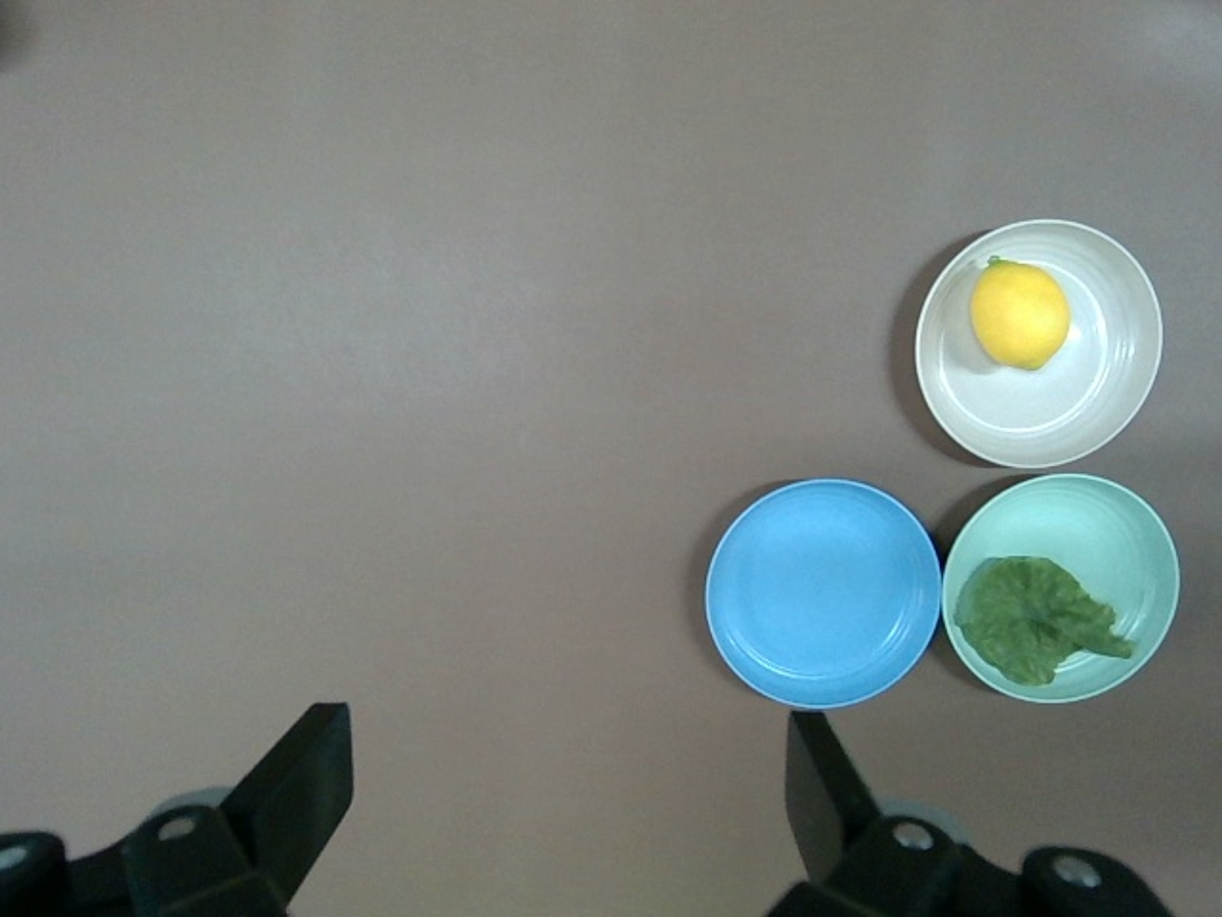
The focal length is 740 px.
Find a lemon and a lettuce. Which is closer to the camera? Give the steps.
Lemon: at (1020, 306), depth ≈ 54.0 cm
Lettuce: at (1024, 612), depth ≈ 61.3 cm
Compare the depths: 54.0 < 61.3
Closer to the camera: lemon
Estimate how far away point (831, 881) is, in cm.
9.2
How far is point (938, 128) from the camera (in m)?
0.595
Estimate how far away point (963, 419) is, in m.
0.609
